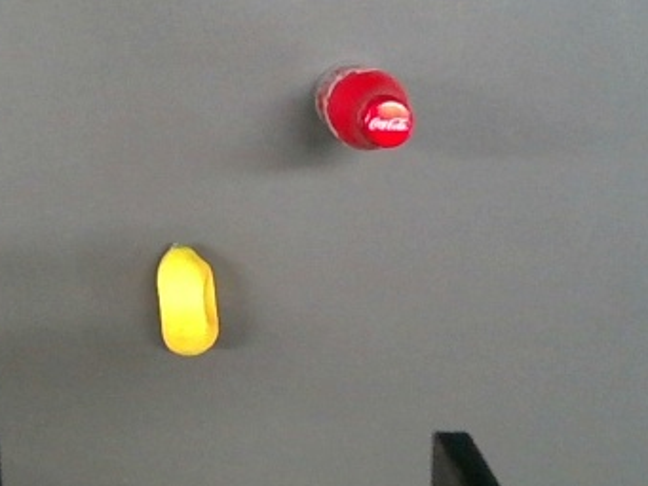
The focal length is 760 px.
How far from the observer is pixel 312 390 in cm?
64.1

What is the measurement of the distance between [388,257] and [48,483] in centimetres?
34.4

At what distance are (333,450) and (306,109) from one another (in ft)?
0.962

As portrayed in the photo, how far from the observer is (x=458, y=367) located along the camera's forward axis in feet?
2.145

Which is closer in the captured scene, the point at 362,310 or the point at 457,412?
the point at 362,310

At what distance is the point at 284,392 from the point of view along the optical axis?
63.8cm

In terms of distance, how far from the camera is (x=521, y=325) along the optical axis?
649 millimetres

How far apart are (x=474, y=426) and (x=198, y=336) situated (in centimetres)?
27.6

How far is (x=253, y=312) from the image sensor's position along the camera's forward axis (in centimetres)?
61.4

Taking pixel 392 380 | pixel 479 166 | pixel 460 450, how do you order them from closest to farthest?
1. pixel 460 450
2. pixel 479 166
3. pixel 392 380

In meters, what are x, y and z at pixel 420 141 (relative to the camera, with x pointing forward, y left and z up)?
(0.604, -0.076, 0.081)

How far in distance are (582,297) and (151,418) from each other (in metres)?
0.371

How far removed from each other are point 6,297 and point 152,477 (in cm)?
19.8

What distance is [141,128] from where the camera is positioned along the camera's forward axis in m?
0.560

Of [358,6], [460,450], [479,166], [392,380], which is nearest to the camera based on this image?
[460,450]

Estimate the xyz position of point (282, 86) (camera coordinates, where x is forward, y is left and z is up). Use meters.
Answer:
(0.564, 0.032, 0.119)

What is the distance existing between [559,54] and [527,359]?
253 millimetres

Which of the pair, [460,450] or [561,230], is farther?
[561,230]

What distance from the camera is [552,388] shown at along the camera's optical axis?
2.203 feet

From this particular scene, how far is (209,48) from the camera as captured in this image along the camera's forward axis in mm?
550

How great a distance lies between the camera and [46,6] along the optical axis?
52.7cm

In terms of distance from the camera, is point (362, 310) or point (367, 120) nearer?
point (367, 120)

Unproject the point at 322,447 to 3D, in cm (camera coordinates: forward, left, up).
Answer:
(65.8, 0.3, -17.3)
